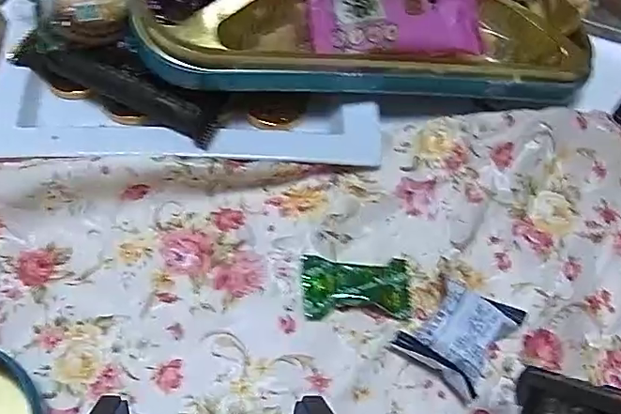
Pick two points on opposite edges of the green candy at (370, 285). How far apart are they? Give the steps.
Real size ≈ 5.7 cm
Endpoints: (302, 287), (409, 285)
Apparent size = sqrt((409 - 302)^2 + (287 - 285)^2) = 107 px
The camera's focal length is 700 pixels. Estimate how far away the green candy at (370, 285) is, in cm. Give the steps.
Distance = focal length * real size / apparent size = 700 * 5.7 / 107 = 37.3 cm
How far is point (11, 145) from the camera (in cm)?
37.9
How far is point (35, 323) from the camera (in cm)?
35.1
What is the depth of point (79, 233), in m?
0.374
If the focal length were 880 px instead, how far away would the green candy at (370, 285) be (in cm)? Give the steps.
Distance = focal length * real size / apparent size = 880 * 5.7 / 107 = 46.9 cm
